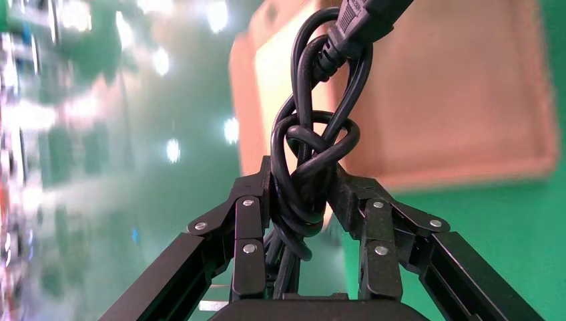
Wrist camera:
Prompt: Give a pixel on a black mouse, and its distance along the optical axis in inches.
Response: Not in the image

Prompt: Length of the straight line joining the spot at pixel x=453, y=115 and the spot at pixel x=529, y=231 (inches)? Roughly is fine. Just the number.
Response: 5

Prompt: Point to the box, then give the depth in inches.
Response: x=454, y=100, 13 in

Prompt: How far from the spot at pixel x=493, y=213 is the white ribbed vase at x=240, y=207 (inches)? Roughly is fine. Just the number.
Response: White ribbed vase not found

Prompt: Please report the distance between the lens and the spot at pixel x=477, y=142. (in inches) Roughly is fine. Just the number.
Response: 12

